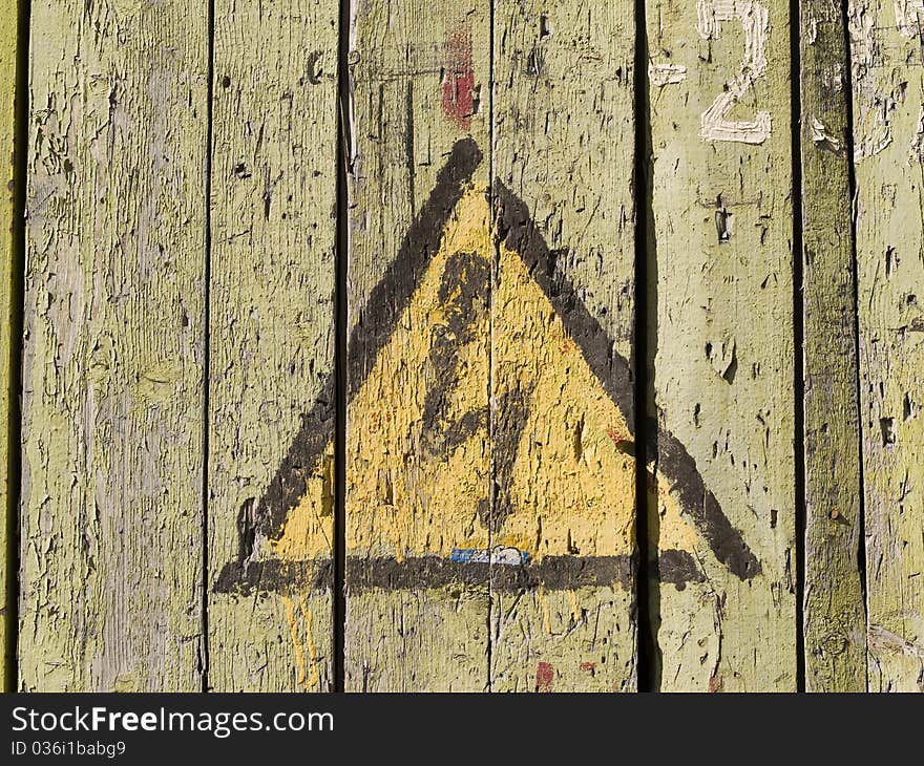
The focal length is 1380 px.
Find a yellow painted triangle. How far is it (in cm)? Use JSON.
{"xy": [469, 443], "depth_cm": 91.0}
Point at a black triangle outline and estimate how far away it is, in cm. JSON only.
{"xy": [361, 368], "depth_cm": 91.8}
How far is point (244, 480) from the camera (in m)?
0.92
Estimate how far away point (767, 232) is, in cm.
90.8
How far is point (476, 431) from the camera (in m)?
0.91
